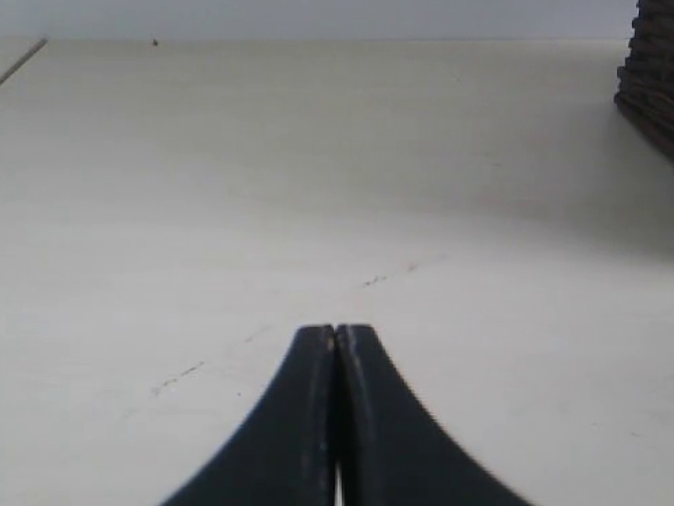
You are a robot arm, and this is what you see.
The distance between the camera and the surface at (231, 213) comes out to 43 cm.
The depth gap between the surface at (77, 366) and the farther surface at (365, 129) is 18 cm.
The depth of the surface at (26, 27) exceeds that of the surface at (404, 216) by 22 cm.
The actual distance between the surface at (25, 354) and the surface at (77, 366) is close to 3 cm.
Looking at the surface at (92, 186) and the surface at (25, 354), the camera sits closer to the surface at (25, 354).
Between the surface at (365, 129) and the surface at (92, 186), the distance is 20 cm.
